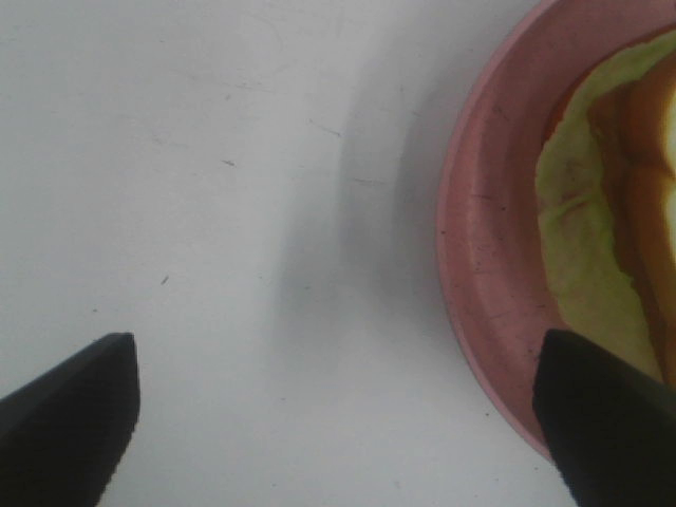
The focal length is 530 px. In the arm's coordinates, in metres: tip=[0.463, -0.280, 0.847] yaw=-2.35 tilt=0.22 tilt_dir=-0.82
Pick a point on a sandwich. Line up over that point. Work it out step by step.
Sandwich: at (597, 265)
Going straight down, the gripper lands at: (330, 273)
Gap right in the picture ≈ 0.092 m
Gap up in the picture ≈ 0.011 m
Picture right, in the arm's axes = (cos(yaw), sin(yaw)) = (cos(-2.35), sin(-2.35)) = (-0.703, -0.711)
Picture up, in the arm's axes = (-sin(yaw), cos(yaw)) = (0.711, -0.703)
Move = gap right × picture right + gap up × picture up = 0.092 × (-0.703, -0.711) + 0.011 × (0.711, -0.703) = (-0.057, -0.073) m
New position = tip + move = (0.463, -0.280) + (-0.057, -0.073) = (0.406, -0.353) m
Distance to move = √((-0.057)² + (-0.073)²) = 0.093 m
Lined up already (within 0.02 m)? 0.093 ≥ 0.02, so no
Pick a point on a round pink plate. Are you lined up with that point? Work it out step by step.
Round pink plate: at (481, 265)
Going straight down, the gripper lands at: (330, 273)
Gap right in the picture ≈ 0.057 m
Gap up in the picture ≈ 0.006 m
Picture right, in the arm's axes = (cos(yaw), sin(yaw)) = (cos(-2.35), sin(-2.35)) = (-0.703, -0.711)
Picture up, in the arm's axes = (-sin(yaw), cos(yaw)) = (0.711, -0.703)
Move = gap right × picture right + gap up × picture up = 0.057 × (-0.703, -0.711) + 0.006 × (0.711, -0.703) = (-0.036, -0.045) m
New position = tip + move = (0.463, -0.280) + (-0.036, -0.045) = (0.427, -0.325) m
Distance to move = √((-0.036)² + (-0.045)²) = 0.058 m
Lined up (within 0.02 m)? 0.058 ≥ 0.02, so no
